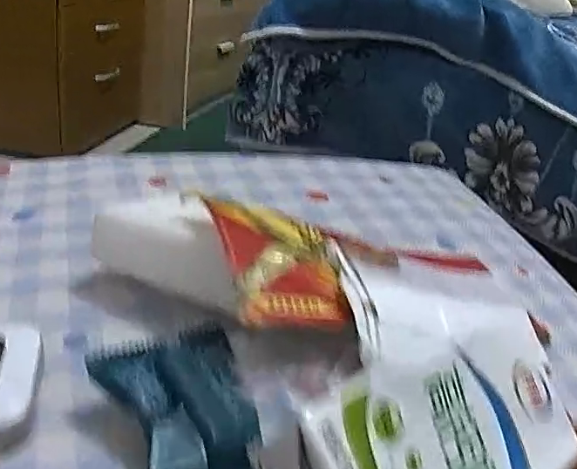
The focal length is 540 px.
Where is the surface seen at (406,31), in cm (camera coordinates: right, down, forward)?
(12.8, -22.1, 53.8)

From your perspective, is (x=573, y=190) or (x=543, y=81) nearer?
(x=543, y=81)

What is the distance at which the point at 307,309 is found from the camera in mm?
203

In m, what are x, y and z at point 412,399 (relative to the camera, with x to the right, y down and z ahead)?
(0.038, 0.048, 0.152)

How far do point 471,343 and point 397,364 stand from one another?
0.036 metres

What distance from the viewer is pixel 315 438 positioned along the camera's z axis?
12.8 cm

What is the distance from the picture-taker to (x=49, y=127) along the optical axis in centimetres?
133.0

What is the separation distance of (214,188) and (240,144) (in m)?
0.291

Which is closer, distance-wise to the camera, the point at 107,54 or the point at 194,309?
the point at 194,309

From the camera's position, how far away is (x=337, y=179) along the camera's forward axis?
16.99 inches

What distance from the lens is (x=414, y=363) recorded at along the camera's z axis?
0.159 m

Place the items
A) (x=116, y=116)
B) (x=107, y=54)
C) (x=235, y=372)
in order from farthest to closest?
(x=116, y=116) > (x=107, y=54) > (x=235, y=372)

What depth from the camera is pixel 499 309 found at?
0.853ft

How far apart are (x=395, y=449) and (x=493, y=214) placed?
1.129ft

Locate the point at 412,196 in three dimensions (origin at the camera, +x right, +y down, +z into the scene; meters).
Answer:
(0.101, -0.034, 0.433)

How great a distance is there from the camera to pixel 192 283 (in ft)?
0.777

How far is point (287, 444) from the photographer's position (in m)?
0.135

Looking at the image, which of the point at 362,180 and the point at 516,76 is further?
the point at 516,76

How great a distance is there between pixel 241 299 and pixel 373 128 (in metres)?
0.466

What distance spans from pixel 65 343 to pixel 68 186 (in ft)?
0.553

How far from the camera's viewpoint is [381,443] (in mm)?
139

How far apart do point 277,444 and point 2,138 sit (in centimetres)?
152.3

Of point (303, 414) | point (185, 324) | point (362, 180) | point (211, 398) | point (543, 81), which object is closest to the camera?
point (303, 414)
